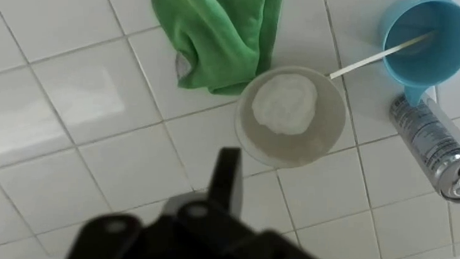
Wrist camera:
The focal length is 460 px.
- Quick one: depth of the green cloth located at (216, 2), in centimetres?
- approx. 47.4 cm
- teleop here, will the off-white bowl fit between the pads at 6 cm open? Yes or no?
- no
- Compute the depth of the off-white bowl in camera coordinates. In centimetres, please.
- approx. 55.1 cm
